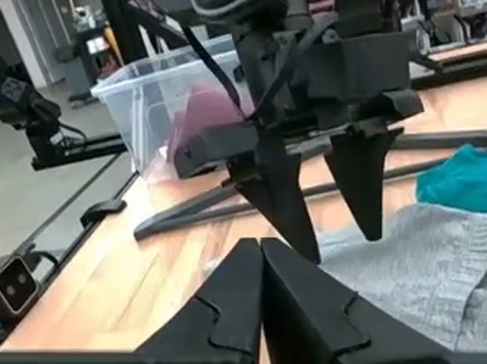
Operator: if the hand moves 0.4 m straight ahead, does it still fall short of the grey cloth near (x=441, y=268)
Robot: no
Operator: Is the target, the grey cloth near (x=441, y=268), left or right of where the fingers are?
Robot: right
